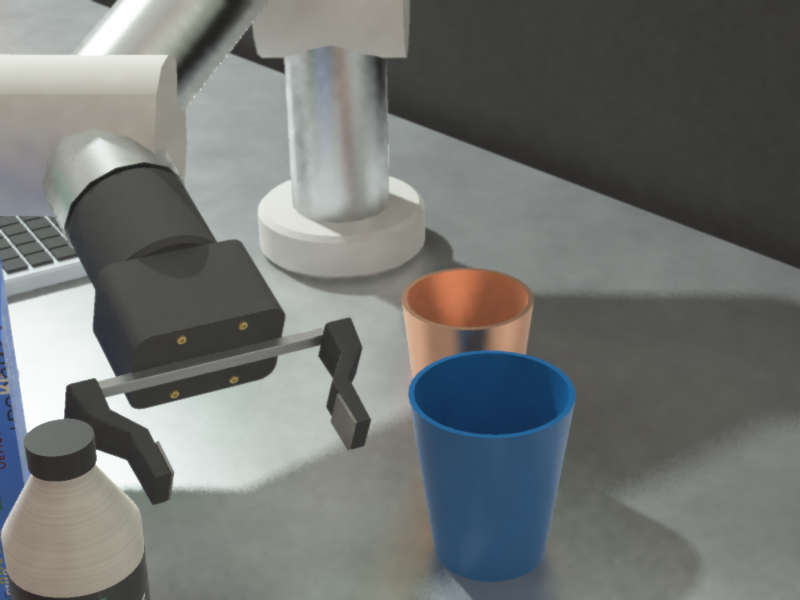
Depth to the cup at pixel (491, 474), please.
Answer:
0.799 m.
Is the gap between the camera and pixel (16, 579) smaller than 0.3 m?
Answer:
No.
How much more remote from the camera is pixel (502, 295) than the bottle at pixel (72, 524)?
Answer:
0.246 m.
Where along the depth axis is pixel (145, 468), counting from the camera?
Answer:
0.759 m.
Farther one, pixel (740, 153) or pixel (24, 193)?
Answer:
Pixel (740, 153).
